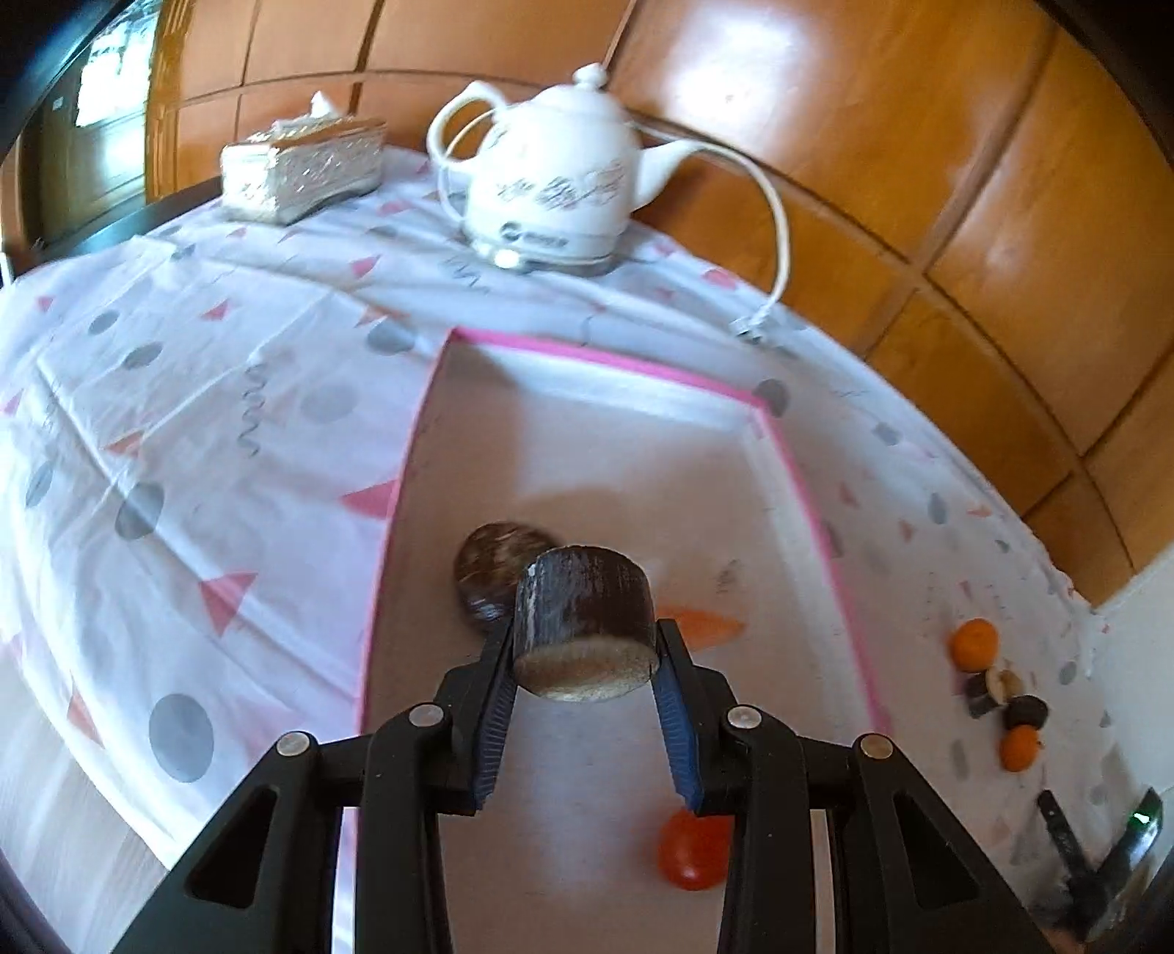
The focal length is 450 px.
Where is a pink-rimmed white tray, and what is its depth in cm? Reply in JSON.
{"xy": [588, 411], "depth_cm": 23.5}
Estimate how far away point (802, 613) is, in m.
0.197
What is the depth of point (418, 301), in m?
0.258
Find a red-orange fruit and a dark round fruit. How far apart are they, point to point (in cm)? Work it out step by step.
Red-orange fruit: pixel (690, 852), depth ≈ 10.2 cm
Dark round fruit: pixel (489, 569), depth ≈ 14.0 cm
Gap in the image plane ≈ 10.3 cm
Depth gap = 14.0 - 10.2 = 3.8 cm
Straight-line distance = √(gap in the image plane² + depth gap²) = √(10.3² + 3.8²) = 11.0 cm
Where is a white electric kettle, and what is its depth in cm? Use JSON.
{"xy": [558, 183], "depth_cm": 27.7}
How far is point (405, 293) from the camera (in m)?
0.261
